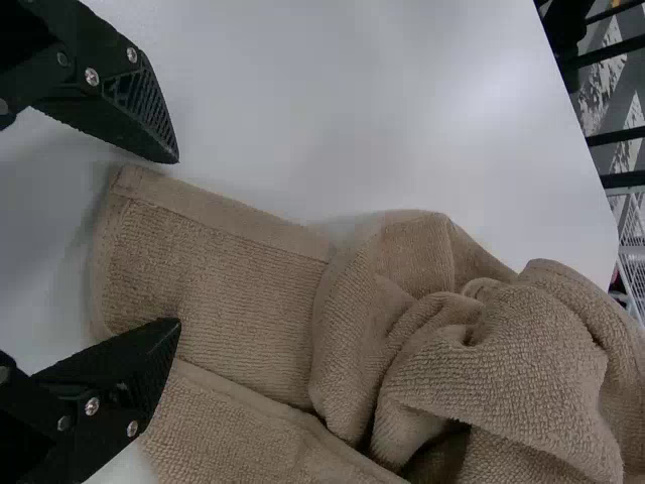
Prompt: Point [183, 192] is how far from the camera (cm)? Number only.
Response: 19.2

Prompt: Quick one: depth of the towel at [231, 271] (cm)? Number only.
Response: 20.5

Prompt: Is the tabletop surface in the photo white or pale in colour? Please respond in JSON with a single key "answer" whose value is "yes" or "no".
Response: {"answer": "yes"}

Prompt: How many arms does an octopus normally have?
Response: Eight arms

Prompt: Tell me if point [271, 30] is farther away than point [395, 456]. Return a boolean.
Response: True

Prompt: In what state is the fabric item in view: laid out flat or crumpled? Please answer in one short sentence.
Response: The fabric item is crumpled.

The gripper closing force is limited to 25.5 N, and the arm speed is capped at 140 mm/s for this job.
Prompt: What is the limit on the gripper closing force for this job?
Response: The gripper closing force is limited to 25.5 N.

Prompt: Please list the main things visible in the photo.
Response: Brown towel, white tabletop, black gripper jaws

